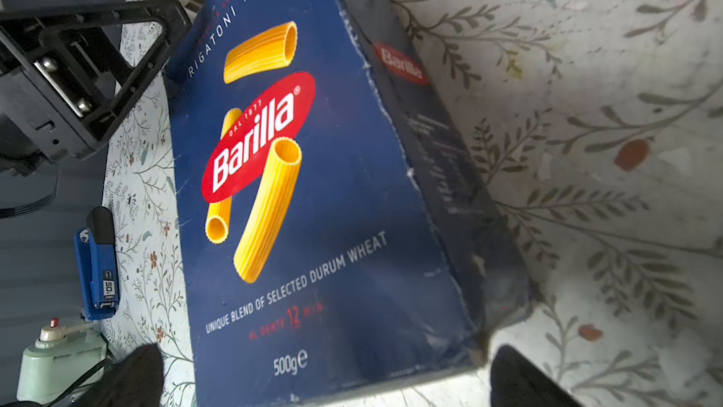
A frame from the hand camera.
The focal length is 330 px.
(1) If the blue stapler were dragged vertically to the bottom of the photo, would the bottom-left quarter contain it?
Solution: yes
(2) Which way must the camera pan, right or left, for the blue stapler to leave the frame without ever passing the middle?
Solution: right
